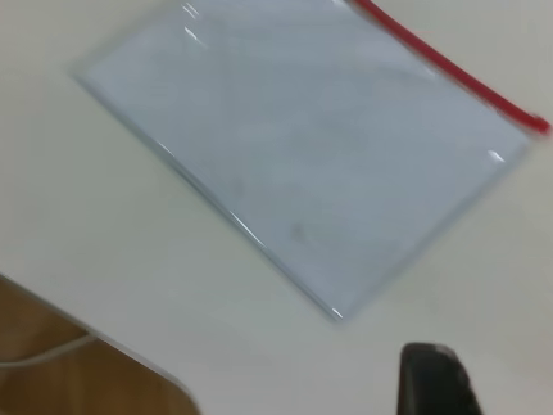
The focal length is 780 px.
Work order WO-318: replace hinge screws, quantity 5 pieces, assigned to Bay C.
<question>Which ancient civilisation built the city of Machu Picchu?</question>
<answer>The Inca civilisation</answer>
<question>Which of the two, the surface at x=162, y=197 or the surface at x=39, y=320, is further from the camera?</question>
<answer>the surface at x=39, y=320</answer>
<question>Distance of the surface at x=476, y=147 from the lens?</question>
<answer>about 61.3 cm</answer>
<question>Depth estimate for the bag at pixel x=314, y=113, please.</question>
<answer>about 62.4 cm</answer>
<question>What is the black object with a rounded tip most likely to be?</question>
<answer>A gripper finger</answer>
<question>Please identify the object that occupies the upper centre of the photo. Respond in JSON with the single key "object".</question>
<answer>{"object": "flat plastic pouch"}</answer>
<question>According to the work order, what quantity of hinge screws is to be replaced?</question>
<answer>The work order specifies 5 pieces.</answer>
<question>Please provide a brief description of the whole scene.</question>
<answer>A flat, pale plastic pouch with a red strip along one edge lies on a white surface. A brown area with a thin, pale, cable-like line is visible at the lower left. The tip of a black object, probably part of the gripper, appears at the lower right.</answer>
